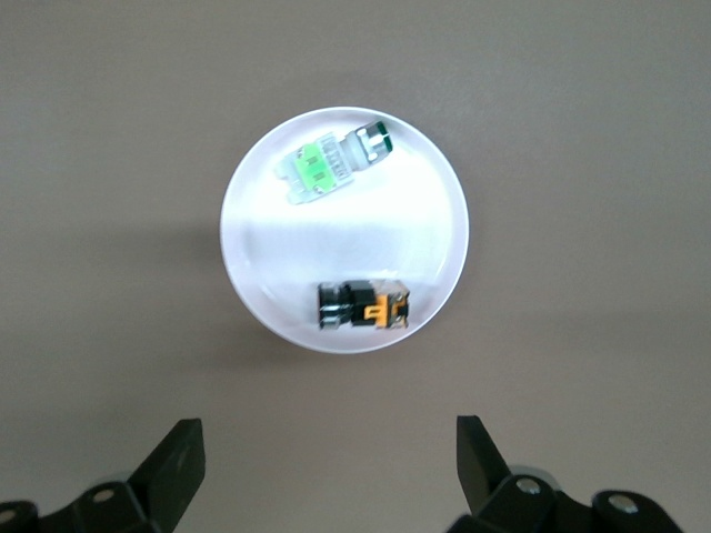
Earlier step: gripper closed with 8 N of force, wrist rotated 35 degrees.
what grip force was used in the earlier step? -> The gripper closed with 8 N of force.
Work out how far the green switch located at (323, 168) is from the camera's viewpoint. I need it in cm. -> Approximately 29.8 cm
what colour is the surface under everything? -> greyish beige
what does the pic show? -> A round white plate holding two small switch-like parts, one with green and one with black and orange, on a plain surface with two black gripper fingers at the bottom edge.
How far away does the surface at (133, 69) sit from the point where this was shot? I need it in cm. -> Approximately 31.0 cm
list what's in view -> plate, two small switch-like parts, gripper fingers, plain surface
